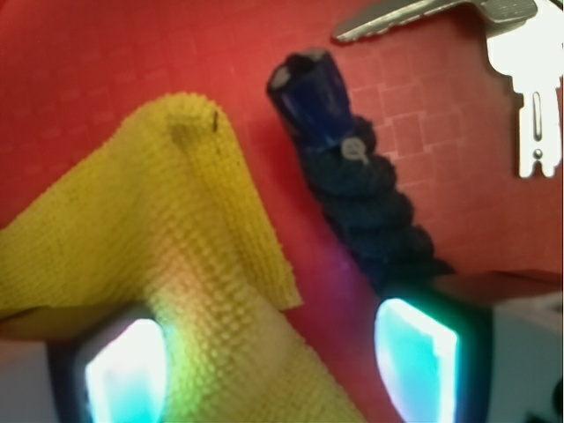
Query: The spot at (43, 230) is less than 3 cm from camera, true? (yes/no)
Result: No.
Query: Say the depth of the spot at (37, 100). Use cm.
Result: 7.3 cm, roughly.
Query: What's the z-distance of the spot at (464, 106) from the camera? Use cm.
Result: Approximately 6.5 cm.
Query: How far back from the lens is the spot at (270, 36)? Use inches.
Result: The spot at (270, 36) sits about 2.6 in away.
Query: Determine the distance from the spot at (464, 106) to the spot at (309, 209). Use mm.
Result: It comes to 44 mm.
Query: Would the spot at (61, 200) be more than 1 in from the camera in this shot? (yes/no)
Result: Yes.
